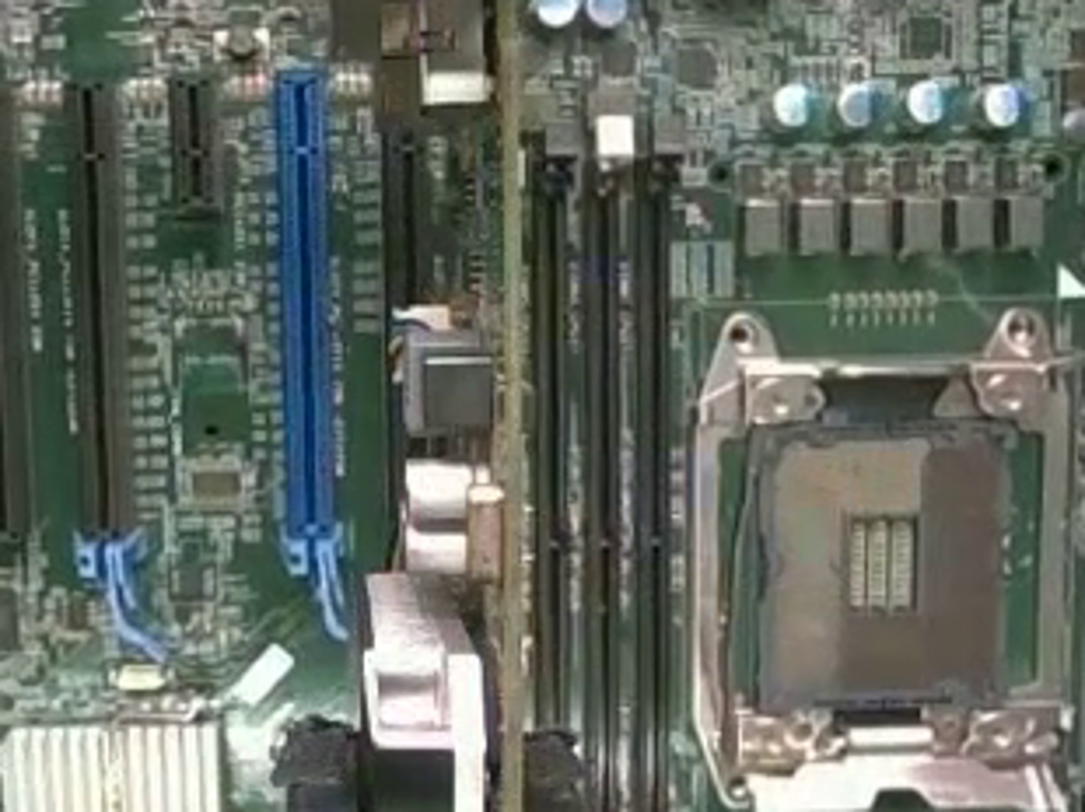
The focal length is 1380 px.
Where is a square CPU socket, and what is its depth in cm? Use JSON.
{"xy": [883, 530], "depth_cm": 28.0}
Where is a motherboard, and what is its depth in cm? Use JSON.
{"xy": [904, 120], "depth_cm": 26.9}
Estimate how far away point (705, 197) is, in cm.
27.5
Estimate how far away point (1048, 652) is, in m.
0.282
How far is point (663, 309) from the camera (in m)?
0.273
